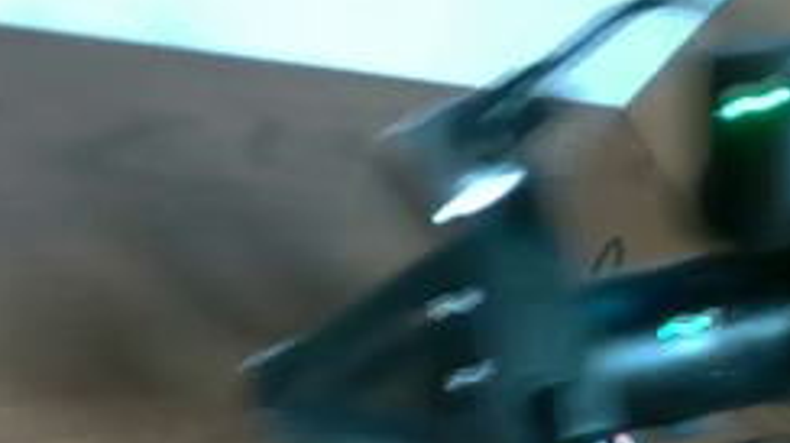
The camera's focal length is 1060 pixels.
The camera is 43.3 centimeters above the table.
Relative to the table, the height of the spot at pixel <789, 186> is 33.3 centimeters.
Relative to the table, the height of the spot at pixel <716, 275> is 29.6 centimeters.
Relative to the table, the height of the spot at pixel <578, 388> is 25.9 centimeters.
